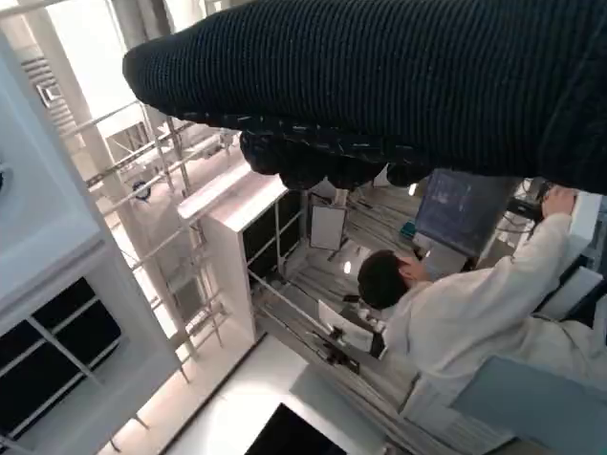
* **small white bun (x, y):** not in view
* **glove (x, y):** (400, 83)
